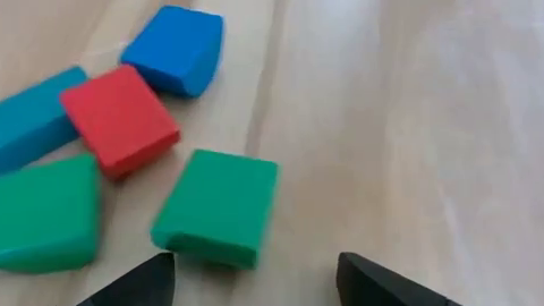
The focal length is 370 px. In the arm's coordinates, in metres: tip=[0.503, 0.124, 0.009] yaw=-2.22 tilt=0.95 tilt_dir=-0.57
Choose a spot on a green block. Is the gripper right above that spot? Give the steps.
Green block: at (211, 223)
Going straight down, the gripper lands at: (256, 265)
Offset right in the image ≈ -0.012 m
Offset up in the image ≈ 0.009 m
Image right, in the arm's axes = (cos(yaw), sin(yaw)) = (cos(-2.22), sin(-2.22)) = (-0.605, -0.797)
Image up, in the arm's axes = (-sin(yaw), cos(yaw)) = (0.797, -0.605)
Move = offset right · image right + offset up · image up = -0.012 · (-0.605, -0.797) + 0.009 · (0.797, -0.605) = (0.014, 0.004) m
Goal = tip + move = (0.503, 0.124) + (0.014, 0.004) = (0.517, 0.128) m
Length of the move = √(0.014² + 0.004²) = 0.015 m
Lined up (within 0.02 m)? 0.015 < 0.02, so yes
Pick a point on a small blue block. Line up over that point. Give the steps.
Small blue block: at (172, 52)
Going straight down, the gripper lands at: (256, 265)
Offset right in the image ≈ -0.028 m
Offset up in the image ≈ 0.084 m
Image right, in the arm's axes = (cos(yaw), sin(yaw)) = (cos(-2.22), sin(-2.22)) = (-0.605, -0.797)
Image up, in the arm's axes = (-sin(yaw), cos(yaw)) = (0.797, -0.605)
Move = offset right · image right + offset up · image up = -0.028 · (-0.605, -0.797) + 0.084 · (0.797, -0.605) = (0.084, -0.029) m
Goal = tip + move = (0.503, 0.124) + (0.084, -0.029) = (0.587, 0.095) m
Length of the move = √(0.084² + (-0.029)²) = 0.089 m
Lined up to begin with (within 0.02 m)? 0.089 ≥ 0.02, so no
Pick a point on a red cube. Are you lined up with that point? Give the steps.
Red cube: at (125, 124)
Going straight down, the gripper lands at: (256, 265)
Offset right in the image ≈ -0.042 m
Offset up in the image ≈ 0.049 m
Image right, in the arm's axes = (cos(yaw), sin(yaw)) = (cos(-2.22), sin(-2.22)) = (-0.605, -0.797)
Image up, in the arm's axes = (-sin(yaw), cos(yaw)) = (0.797, -0.605)
Move = offset right · image right + offset up · image up = -0.042 · (-0.605, -0.797) + 0.049 · (0.797, -0.605) = (0.064, 0.004) m
Goal = tip + move = (0.503, 0.124) + (0.064, 0.004) = (0.567, 0.128) m
Length of the move = √(0.064² + 0.004²) = 0.064 m
Lined up (within 0.02 m)? 0.064 ≥ 0.02, so no
